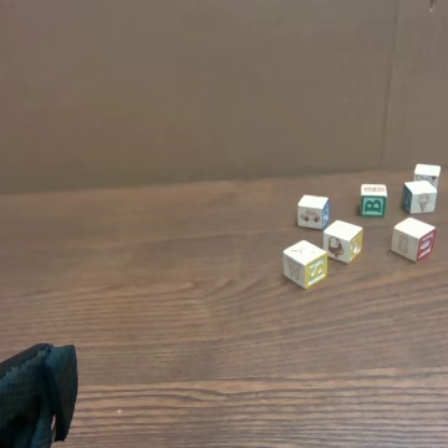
**how wide would u say the white cube at pixel (415, 234) is
Measure in meters. Digits only.**
0.044

**In the real world, how wide is the whitish cube at pixel (304, 255)? Measure in meters. Digits only.**
0.046

**In this picture, how far from the camera is the white cube at pixel (415, 234)? Measure in meters. Digits only.**
0.402

**what depth is the green-faced cube at pixel (373, 191) at
Measure in meters. Digits only.**
0.492

